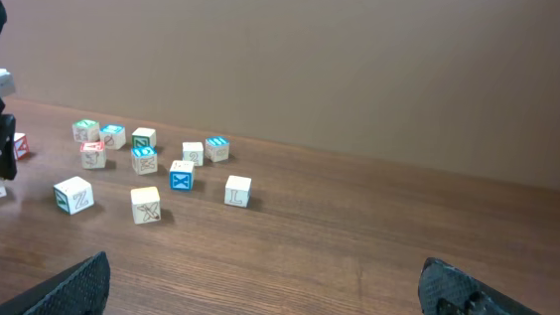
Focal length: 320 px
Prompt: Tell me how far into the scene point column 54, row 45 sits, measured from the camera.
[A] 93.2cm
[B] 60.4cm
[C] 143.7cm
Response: B

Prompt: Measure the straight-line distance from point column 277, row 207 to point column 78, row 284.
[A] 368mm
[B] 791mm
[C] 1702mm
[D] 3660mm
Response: A

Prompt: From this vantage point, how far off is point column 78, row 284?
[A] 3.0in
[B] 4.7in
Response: A

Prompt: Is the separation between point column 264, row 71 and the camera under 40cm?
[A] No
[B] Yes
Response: A

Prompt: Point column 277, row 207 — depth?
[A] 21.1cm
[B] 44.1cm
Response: B

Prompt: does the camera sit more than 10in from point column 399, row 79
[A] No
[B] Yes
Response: B

